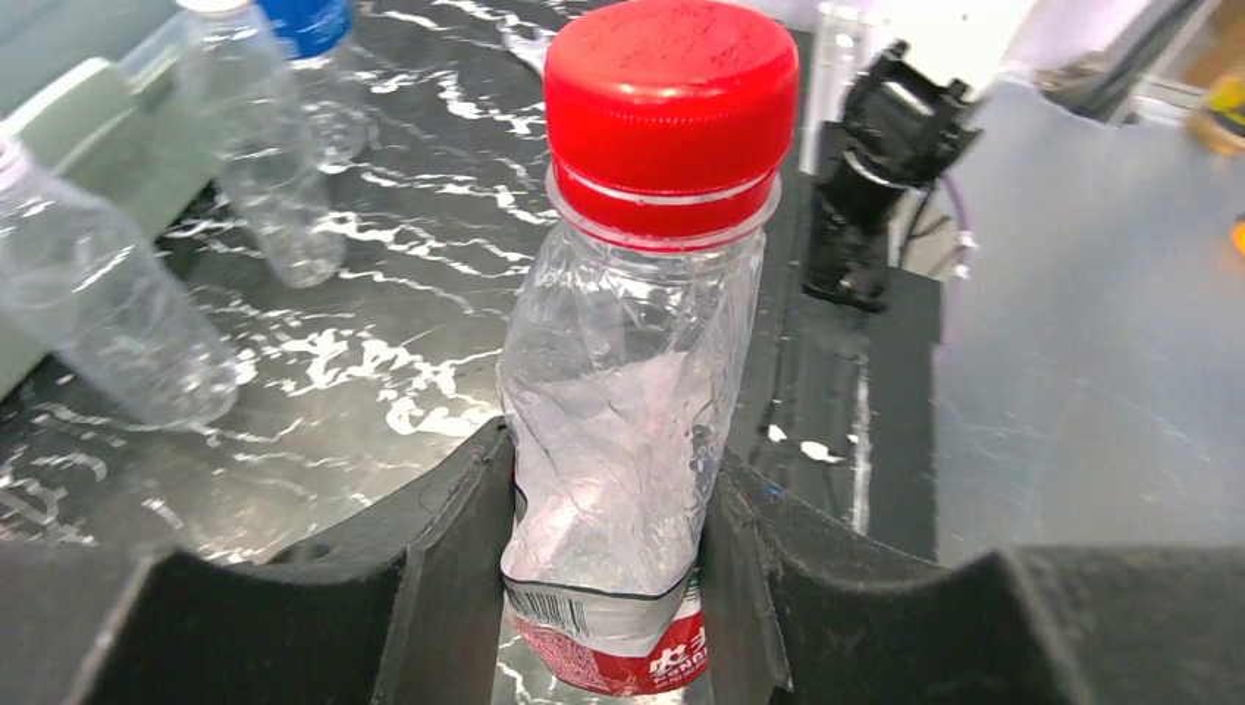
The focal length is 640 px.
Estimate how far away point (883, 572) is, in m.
0.065
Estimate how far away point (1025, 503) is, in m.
0.436
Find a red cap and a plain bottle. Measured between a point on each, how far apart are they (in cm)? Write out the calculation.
Red cap: at (671, 72), depth ≈ 7.1 cm
Plain bottle: at (93, 294), depth ≈ 26.9 cm
Offset across the image ≈ 22.9 cm
Depth offset = 26.9 - 7.1 = 19.8 cm
Straight-line distance = √(offset across the image² + depth offset²) = √(22.9² + 19.8²) = 30.3 cm
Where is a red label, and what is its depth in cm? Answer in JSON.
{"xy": [620, 676], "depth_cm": 13.6}
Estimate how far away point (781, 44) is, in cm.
7.5
